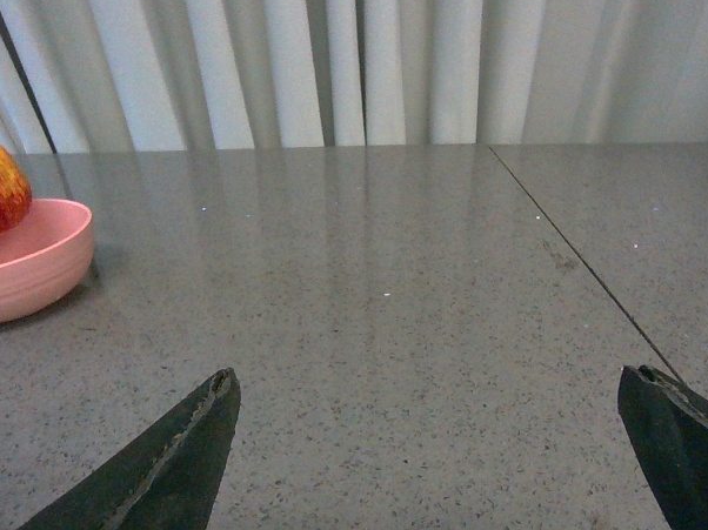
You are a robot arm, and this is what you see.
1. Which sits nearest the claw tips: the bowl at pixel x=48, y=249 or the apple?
bowl
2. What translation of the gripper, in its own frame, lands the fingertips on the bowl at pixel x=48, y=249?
left: 0.220 m / down: 0.066 m / forward: 0.189 m
